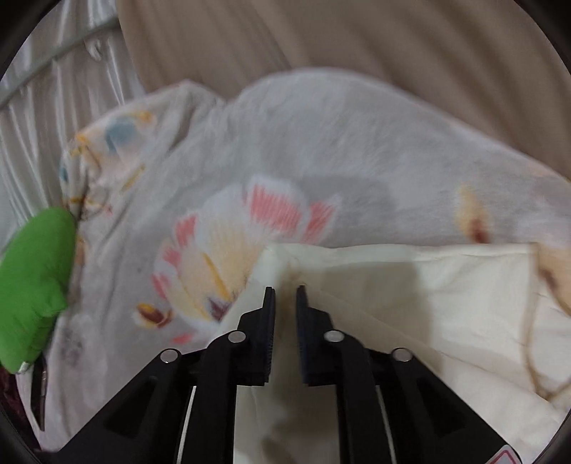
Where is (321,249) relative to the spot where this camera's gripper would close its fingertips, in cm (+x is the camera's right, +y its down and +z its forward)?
(2.4, -3.0, 2.6)

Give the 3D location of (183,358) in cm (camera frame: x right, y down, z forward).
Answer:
(-3.8, 4.4, 6.8)

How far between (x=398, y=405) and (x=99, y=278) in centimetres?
34.7

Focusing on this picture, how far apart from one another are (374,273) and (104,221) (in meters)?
0.409

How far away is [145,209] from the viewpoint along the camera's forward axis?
0.907 feet

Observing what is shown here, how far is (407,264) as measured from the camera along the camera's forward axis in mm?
132

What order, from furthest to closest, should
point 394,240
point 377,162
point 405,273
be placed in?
point 377,162
point 394,240
point 405,273

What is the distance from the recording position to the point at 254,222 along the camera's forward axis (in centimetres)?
20.3

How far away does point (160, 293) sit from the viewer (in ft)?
0.632

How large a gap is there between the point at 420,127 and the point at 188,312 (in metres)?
0.320

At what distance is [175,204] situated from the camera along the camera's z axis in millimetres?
259

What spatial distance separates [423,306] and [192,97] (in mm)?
530

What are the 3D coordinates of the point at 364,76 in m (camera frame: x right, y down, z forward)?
(0.108, -0.225, 0.230)

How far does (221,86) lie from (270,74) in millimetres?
138

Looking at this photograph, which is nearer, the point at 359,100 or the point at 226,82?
the point at 359,100

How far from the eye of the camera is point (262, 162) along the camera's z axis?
23.3 centimetres

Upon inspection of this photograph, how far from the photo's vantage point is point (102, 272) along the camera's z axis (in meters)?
0.229

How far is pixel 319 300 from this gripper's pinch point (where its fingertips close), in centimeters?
2.0

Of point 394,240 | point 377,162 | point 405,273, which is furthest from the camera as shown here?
point 377,162

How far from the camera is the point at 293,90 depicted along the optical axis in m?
0.250

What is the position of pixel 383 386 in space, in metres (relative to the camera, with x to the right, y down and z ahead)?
(0.035, 0.053, 0.062)

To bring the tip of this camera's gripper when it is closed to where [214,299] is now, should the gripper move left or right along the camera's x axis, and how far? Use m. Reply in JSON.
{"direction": "left", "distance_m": 0.062}

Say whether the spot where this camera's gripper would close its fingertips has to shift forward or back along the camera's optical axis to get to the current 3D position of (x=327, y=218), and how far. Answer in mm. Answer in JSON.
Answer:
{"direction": "forward", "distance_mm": 59}

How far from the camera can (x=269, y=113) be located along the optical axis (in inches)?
10.01

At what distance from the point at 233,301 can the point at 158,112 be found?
425 millimetres

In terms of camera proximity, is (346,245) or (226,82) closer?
(346,245)

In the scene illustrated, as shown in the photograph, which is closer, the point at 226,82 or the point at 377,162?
the point at 377,162
